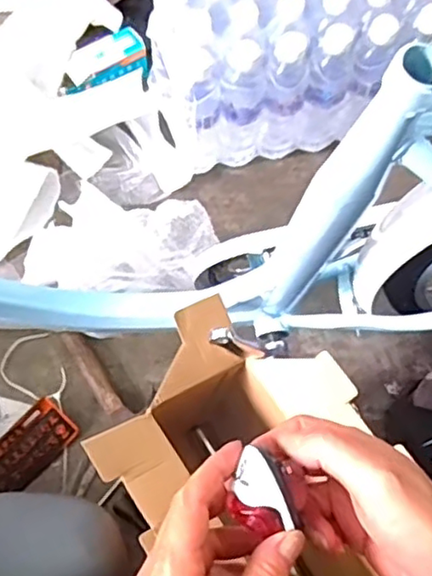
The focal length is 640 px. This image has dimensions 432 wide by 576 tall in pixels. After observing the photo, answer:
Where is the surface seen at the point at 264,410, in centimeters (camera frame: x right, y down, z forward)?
(5.1, 13.0, 67.2)

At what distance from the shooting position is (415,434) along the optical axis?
0.824 metres

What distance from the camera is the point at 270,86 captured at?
87.6cm

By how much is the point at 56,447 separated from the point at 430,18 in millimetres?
725

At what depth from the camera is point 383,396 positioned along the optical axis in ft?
2.873

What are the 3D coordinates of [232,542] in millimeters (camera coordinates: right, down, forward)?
(10, 158, 387)

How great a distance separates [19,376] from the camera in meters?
0.858

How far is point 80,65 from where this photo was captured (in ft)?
3.325

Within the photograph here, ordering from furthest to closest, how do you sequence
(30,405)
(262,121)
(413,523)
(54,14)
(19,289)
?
(54,14), (262,121), (30,405), (19,289), (413,523)

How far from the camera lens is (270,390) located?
25.60 inches

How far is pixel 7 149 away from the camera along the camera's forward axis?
95.7 centimetres

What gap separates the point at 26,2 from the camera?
41.12 inches

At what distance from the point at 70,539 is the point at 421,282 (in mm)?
458

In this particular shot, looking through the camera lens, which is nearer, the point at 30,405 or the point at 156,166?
the point at 30,405

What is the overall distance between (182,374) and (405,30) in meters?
0.559

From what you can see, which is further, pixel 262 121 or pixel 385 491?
pixel 262 121

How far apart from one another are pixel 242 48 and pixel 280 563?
665 mm

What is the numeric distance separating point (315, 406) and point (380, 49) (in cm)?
50.6

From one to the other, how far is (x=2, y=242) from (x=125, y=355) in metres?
0.251

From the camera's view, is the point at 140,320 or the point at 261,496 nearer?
the point at 261,496

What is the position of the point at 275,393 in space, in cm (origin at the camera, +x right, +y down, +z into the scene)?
(6.1, 10.8, 64.8)

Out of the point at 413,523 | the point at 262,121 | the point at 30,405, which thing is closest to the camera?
the point at 413,523

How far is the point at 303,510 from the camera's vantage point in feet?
1.257
